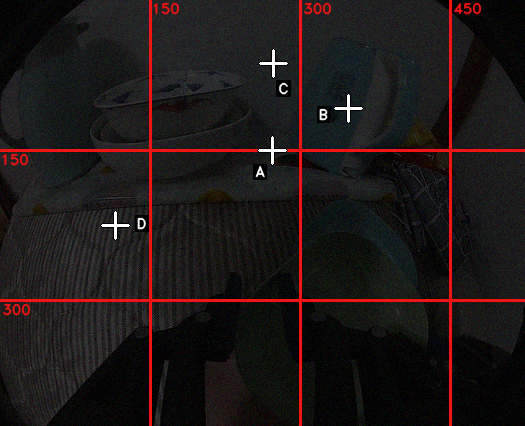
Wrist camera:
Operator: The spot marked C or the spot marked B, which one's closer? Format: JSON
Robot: {"answer": "spot marked B"}
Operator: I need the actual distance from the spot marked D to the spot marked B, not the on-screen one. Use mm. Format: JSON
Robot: {"answer_mm": 296}
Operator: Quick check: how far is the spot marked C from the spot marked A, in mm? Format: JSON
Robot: {"answer_mm": 156}
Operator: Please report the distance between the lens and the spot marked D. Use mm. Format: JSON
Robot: {"answer_mm": 173}
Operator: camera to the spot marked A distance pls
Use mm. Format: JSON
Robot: {"answer_mm": 287}
